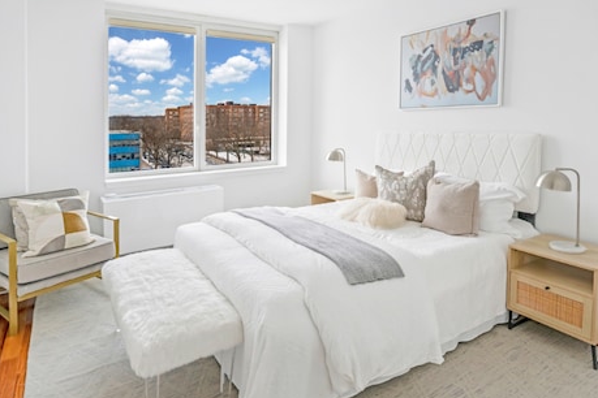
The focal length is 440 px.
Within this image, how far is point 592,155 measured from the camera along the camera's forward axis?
2829mm

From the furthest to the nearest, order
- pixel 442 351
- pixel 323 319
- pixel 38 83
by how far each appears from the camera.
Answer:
1. pixel 38 83
2. pixel 442 351
3. pixel 323 319

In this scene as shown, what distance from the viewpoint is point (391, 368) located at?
7.35 ft

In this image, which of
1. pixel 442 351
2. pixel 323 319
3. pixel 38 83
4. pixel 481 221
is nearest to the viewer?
pixel 323 319

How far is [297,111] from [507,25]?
115 inches

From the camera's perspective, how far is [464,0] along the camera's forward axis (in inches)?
140

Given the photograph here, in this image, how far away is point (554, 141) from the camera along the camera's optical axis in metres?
3.04

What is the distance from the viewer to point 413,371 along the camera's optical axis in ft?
8.16

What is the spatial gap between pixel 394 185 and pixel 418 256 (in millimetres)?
1071

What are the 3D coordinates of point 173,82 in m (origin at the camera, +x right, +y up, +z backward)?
(-1.44, 1.35, -5.10)

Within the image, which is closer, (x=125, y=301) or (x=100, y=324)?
(x=125, y=301)

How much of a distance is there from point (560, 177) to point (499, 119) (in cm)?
99

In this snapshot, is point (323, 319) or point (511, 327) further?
point (511, 327)

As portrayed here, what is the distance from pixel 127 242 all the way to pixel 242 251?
233cm

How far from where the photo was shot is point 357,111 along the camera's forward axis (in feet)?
16.3

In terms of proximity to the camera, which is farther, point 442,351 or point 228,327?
point 442,351

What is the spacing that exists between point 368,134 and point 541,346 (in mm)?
2774

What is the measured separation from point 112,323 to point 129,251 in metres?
1.49

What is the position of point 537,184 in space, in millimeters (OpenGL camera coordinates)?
(1441, 92, -2592)

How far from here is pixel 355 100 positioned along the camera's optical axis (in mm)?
4994

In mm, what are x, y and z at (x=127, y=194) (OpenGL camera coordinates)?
(-1795, 53, -4700)

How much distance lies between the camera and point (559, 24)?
2.93m

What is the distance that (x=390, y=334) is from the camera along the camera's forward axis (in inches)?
87.9
